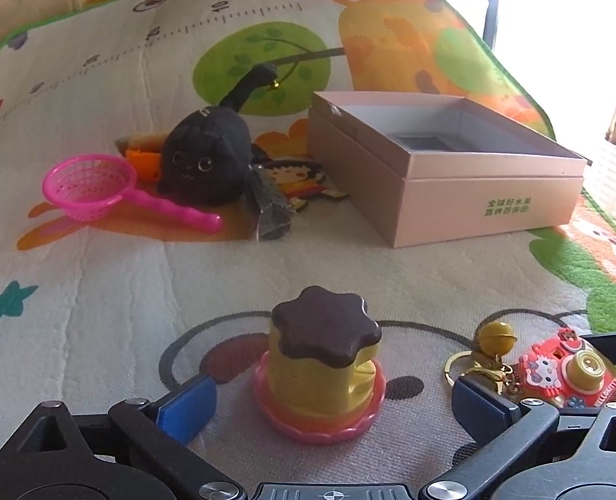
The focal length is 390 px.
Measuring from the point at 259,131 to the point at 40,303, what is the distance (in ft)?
1.015

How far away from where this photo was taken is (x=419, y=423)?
147mm

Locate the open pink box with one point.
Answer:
(440,172)

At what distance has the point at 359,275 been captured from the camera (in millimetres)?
234

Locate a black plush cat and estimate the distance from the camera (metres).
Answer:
[207, 156], 0.274 metres

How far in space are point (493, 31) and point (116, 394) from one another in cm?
304.0

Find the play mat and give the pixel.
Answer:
(73, 275)

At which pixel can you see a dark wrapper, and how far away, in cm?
(269,203), 25.1 cm

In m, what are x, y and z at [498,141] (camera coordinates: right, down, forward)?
(0.210, -0.126, 0.383)

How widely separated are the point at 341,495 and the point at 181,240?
0.231 metres

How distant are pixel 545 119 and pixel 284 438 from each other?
0.607 meters

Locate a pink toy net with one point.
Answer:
(93, 187)

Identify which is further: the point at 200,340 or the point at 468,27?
the point at 468,27

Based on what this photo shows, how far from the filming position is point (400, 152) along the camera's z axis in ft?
0.768

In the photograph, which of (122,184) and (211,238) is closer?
(211,238)

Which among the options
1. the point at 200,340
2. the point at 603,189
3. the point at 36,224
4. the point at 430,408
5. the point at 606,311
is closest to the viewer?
the point at 430,408

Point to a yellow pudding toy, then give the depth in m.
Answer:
(321, 363), 0.123 m

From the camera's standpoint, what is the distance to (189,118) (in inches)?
11.19

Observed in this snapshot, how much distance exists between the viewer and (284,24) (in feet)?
1.454

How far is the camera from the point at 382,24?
45.7 centimetres

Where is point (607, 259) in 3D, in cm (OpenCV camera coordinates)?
(26.8, 0.2, 27.2)

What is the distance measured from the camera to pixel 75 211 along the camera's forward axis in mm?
258

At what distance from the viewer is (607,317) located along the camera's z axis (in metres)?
0.206
